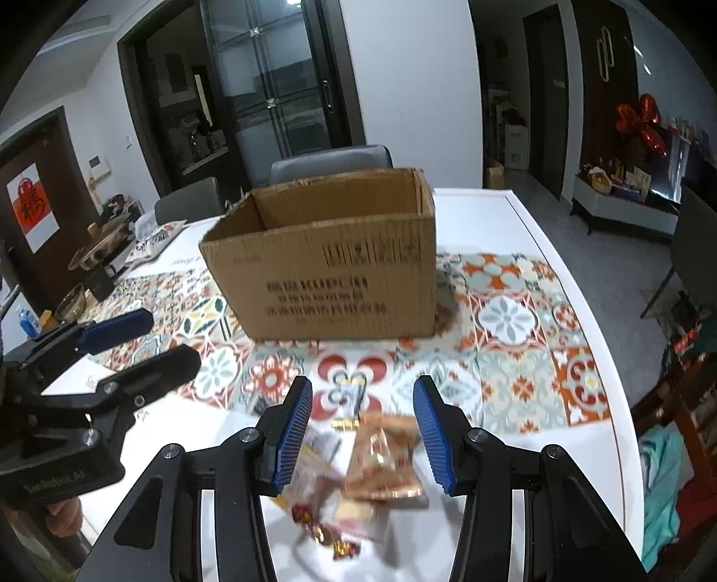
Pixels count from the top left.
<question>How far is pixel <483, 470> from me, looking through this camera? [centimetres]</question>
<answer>6.1 centimetres.</answer>
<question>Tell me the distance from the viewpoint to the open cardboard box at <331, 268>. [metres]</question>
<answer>0.244 metres.</answer>
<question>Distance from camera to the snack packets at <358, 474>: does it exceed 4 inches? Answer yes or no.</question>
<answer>Yes.</answer>
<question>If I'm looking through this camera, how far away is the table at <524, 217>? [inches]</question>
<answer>18.9 inches.</answer>
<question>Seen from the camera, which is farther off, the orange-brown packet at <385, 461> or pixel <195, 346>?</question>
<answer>Pixel <195, 346>.</answer>
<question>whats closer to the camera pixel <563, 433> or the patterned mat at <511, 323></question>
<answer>Pixel <563, 433>.</answer>
